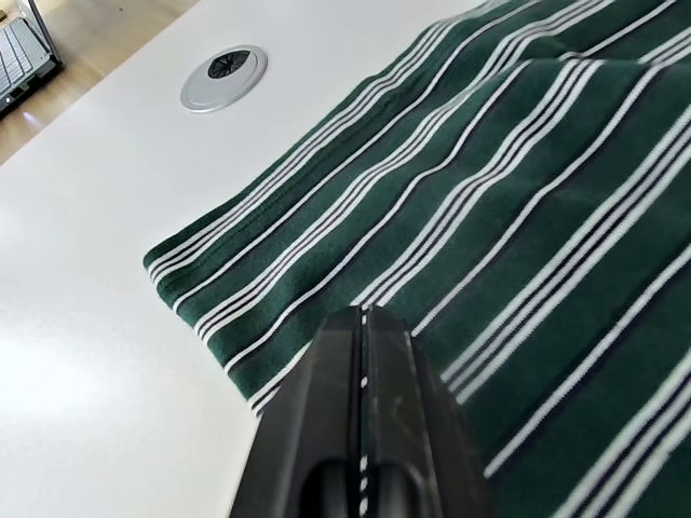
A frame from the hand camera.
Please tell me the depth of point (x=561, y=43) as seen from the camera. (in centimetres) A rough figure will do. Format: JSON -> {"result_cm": 16}
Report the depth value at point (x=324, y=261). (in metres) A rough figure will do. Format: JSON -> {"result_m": 0.12}
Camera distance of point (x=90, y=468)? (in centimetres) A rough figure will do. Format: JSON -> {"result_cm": 13}
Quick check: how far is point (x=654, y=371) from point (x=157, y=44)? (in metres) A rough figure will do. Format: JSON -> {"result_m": 0.39}
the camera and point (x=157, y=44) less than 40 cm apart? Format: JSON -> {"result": true}
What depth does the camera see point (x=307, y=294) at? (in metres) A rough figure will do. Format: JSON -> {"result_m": 0.12}
